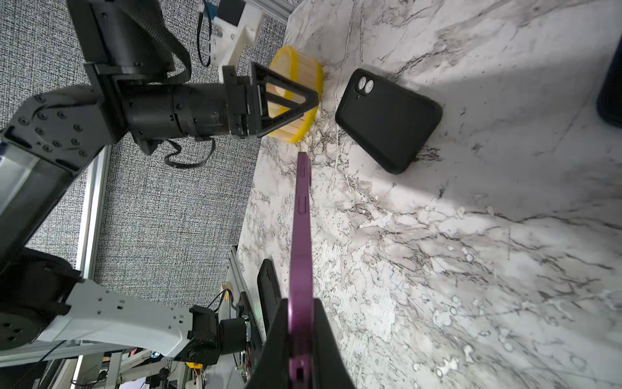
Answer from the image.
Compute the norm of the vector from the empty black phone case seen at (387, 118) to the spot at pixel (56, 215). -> 796 millimetres.
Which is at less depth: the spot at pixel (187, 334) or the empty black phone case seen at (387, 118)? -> The empty black phone case seen at (387, 118).
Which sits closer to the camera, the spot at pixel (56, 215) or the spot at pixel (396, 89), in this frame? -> The spot at pixel (396, 89).
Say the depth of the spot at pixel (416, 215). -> 204 millimetres.
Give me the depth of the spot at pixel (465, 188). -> 172 millimetres.
